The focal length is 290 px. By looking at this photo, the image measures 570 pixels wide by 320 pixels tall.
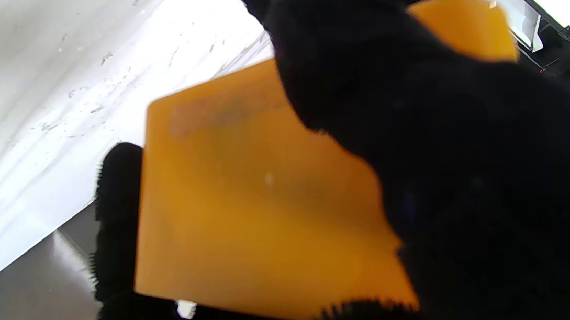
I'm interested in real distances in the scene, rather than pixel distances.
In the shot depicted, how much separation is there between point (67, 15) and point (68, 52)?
3.4cm

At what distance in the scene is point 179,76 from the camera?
1.293 feet

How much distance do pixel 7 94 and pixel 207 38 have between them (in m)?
0.23

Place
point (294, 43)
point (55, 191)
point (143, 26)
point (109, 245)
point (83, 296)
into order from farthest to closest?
point (83, 296) → point (55, 191) → point (143, 26) → point (109, 245) → point (294, 43)

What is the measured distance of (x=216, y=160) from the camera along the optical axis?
0.290 feet

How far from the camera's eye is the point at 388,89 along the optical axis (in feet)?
0.20

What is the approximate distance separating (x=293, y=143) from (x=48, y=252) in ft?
1.68

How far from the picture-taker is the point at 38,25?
202 mm

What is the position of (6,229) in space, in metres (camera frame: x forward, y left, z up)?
(0.336, 0.334, -0.083)

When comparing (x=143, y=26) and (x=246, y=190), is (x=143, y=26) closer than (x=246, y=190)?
No

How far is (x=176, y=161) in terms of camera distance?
0.302 feet

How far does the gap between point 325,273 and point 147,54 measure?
0.32 metres

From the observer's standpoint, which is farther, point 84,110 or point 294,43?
point 84,110

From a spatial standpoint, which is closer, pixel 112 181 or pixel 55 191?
pixel 112 181

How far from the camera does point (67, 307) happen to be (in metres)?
0.39

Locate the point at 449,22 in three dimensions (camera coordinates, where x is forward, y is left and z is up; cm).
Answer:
(7.2, -4.2, 3.5)

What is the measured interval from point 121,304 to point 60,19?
22.0cm

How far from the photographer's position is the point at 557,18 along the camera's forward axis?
3.373 feet

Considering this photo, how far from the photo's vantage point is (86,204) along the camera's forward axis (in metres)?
0.45

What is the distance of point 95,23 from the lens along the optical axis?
23.6 centimetres

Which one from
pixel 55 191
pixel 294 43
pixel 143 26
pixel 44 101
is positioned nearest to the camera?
pixel 294 43

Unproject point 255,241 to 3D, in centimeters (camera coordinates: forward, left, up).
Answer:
(8.4, 0.9, -2.4)

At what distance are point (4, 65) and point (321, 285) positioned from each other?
0.872ft
